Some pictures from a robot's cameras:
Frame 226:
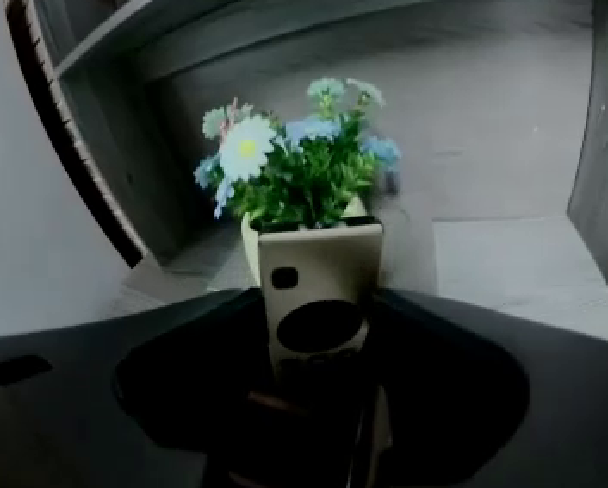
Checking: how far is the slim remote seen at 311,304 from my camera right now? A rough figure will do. I'd say 0.11m.
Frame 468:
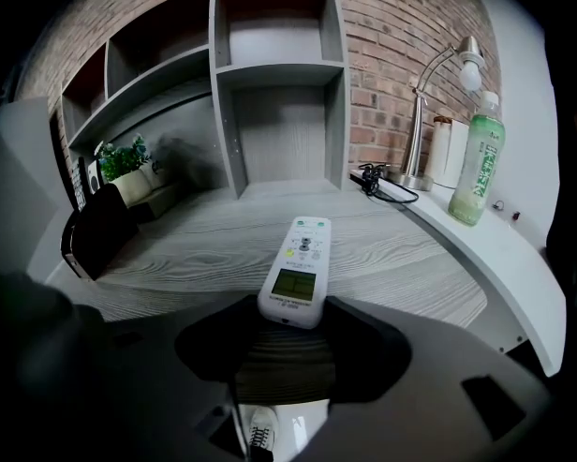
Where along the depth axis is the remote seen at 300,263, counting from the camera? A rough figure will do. 0.12m from the camera.
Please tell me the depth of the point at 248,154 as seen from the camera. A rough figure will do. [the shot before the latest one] About 0.13m from the camera.
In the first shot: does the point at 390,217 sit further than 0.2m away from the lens Yep
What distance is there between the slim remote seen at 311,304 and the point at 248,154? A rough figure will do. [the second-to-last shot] I get 0.08m.
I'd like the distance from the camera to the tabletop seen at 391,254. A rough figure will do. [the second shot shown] The depth is 0.15m.
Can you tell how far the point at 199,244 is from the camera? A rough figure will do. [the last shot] The point at 199,244 sits about 0.19m away.
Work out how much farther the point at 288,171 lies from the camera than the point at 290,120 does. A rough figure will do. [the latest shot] Roughly 0.08m.
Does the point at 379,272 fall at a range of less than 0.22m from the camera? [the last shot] Yep
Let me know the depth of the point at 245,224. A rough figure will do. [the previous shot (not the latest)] The camera is 0.24m from the point at 245,224.
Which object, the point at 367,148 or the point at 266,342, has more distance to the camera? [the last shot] The point at 367,148.
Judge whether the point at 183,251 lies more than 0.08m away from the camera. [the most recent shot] Yep
